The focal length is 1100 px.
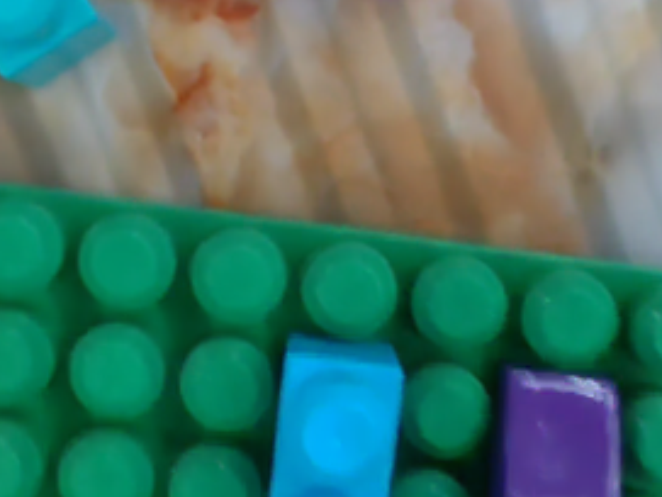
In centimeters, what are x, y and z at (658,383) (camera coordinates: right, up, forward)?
(9.8, -4.0, 32.7)

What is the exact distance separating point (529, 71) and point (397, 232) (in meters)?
0.065

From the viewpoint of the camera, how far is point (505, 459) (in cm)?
30.2

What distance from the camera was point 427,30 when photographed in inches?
13.78

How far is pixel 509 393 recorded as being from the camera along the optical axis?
0.309m

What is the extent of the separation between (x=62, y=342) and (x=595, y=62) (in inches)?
7.34

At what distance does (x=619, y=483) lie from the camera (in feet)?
0.989

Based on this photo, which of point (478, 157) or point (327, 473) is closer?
point (327, 473)

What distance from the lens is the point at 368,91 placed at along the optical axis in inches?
13.79

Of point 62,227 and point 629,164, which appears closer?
point 62,227

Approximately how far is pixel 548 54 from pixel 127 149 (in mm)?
136

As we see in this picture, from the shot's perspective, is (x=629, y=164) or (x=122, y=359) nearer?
(x=122, y=359)

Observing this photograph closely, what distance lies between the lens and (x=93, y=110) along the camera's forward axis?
0.348 meters

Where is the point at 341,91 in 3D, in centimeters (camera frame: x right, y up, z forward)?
(0.3, 4.9, 35.0)

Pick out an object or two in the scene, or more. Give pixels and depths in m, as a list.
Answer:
- purple brick [553, 495]: 0.296 m
- blue brick [334, 454]: 0.285 m

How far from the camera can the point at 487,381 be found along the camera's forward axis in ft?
1.062

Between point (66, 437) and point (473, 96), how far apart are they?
16.4 cm

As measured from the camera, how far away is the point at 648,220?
0.355 meters
